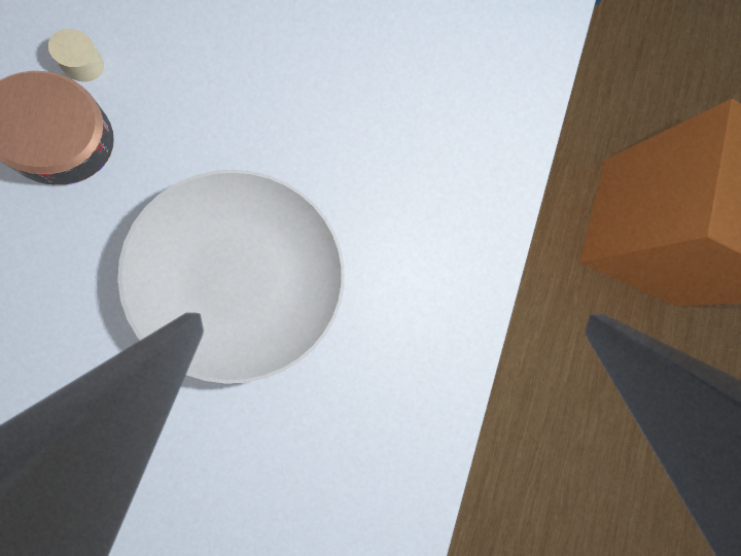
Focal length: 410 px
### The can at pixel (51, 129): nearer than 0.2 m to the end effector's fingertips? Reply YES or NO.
NO

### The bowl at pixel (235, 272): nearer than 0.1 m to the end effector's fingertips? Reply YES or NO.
NO

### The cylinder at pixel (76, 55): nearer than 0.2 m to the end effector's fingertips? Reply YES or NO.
NO

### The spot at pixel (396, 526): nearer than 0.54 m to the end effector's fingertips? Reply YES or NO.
YES

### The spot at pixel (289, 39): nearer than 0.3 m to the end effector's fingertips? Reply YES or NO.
NO

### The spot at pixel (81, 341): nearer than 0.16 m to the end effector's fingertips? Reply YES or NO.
NO

